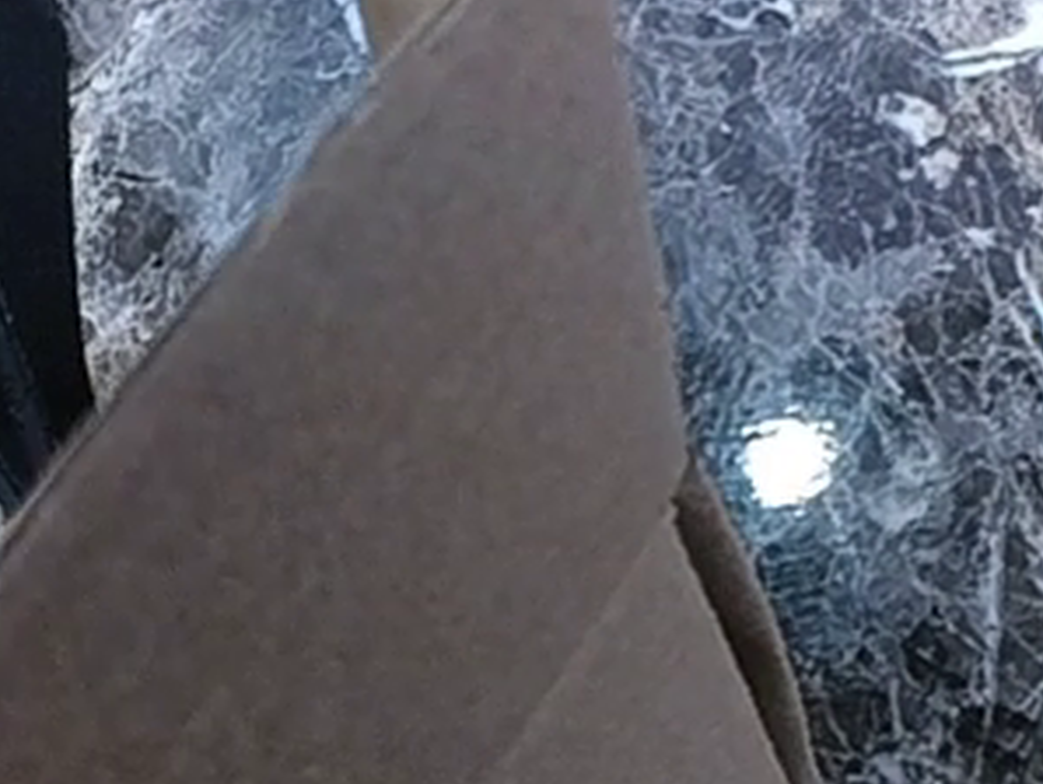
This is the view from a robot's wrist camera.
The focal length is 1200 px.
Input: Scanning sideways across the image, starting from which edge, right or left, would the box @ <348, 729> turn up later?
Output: Right
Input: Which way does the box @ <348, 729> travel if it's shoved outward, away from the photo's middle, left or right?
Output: Left
